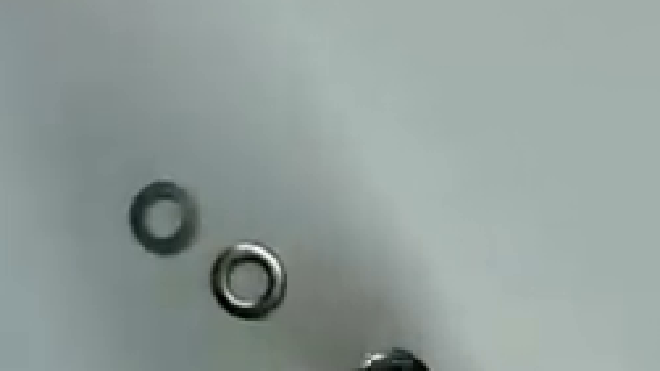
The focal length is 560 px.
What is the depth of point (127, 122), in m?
0.147
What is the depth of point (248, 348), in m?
0.133
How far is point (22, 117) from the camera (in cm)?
14.6
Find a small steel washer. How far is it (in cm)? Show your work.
Location: (237, 256)
Endpoints: (248, 243), (248, 319)
Size in the image = 319 - 243 = 76 px
Actual size: about 2.0 cm
Distance = focal length * actual size / size in the image = 560 * 2.0 / 76 = 14.7 cm
